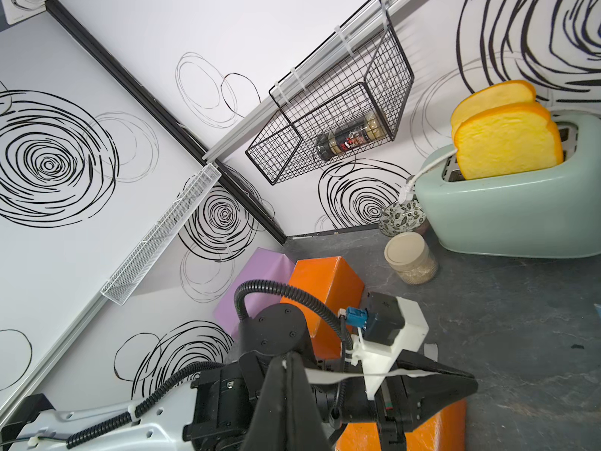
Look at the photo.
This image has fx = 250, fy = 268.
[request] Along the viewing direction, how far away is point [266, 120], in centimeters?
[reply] 62.8 cm
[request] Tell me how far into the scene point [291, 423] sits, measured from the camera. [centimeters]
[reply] 6.4 cm
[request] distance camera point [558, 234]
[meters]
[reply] 0.373 m
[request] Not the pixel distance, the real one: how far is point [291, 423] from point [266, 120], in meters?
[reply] 0.641 m
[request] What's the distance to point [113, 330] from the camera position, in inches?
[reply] 25.6 in
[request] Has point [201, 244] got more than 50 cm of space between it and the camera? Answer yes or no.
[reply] yes
